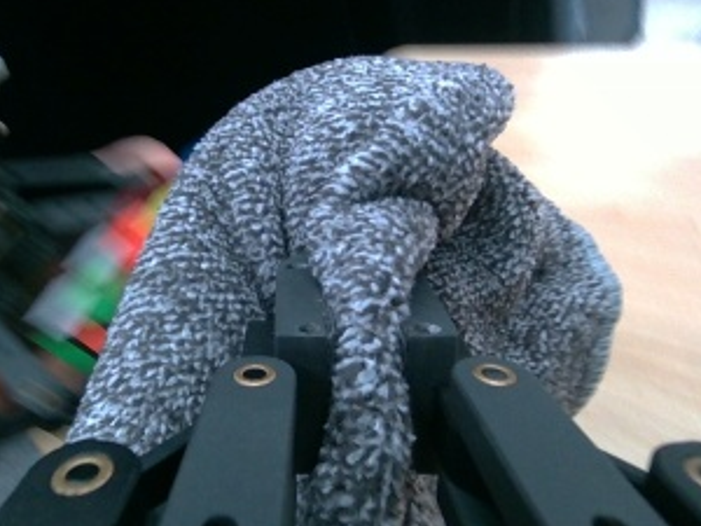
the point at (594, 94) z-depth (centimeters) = 44.3
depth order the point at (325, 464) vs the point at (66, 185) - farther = point at (66, 185)
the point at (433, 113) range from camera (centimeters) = 9.8
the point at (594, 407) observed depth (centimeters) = 23.7
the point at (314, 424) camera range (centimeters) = 7.7
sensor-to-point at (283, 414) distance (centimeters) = 6.3
